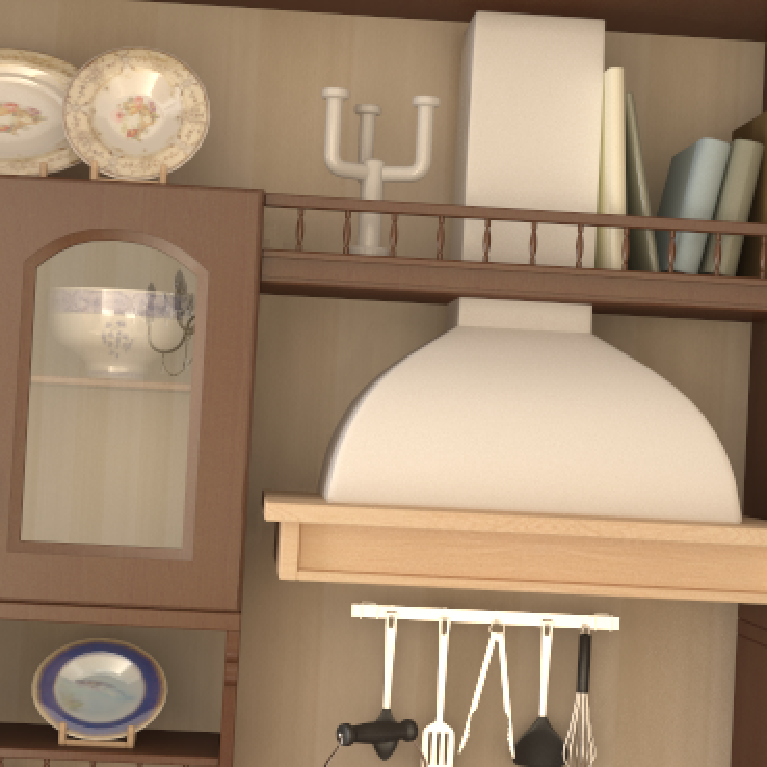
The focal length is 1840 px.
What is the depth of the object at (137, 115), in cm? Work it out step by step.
Endpoints: (63, 114), (209, 114)
True size ≈ 21.5 cm
Apparent size = 209 - 63 = 146 px
Distance from the camera = focal length · true size / apparent size = 1840 · 21.5 / 146 = 271.0 cm
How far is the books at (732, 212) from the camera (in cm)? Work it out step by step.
Endpoints: (749, 139), (717, 274)
True size ≈ 21.3 cm
Apparent size = √((749 - 717)² + (274 - 139)²) = 139 px
Distance from the camera = focal length · true size / apparent size = 1840 · 21.3 / 139 = 282.0 cm
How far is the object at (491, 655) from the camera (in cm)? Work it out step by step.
Endpoints: (500, 625), (457, 754)
True size ≈ 21.4 cm
Apparent size = √((500 - 457)² + (754 - 625)²) = 136 px
Distance from the camera = focal length · true size / apparent size = 1840 · 21.4 / 136 = 289.5 cm
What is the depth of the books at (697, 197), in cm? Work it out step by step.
Endpoints: (705, 136), (672, 270)
True size ≈ 21.2 cm
Apparent size = √((705 - 672)² + (270 - 136)²) = 138 px
Distance from the camera = focal length · true size / apparent size = 1840 · 21.2 / 138 = 282.7 cm
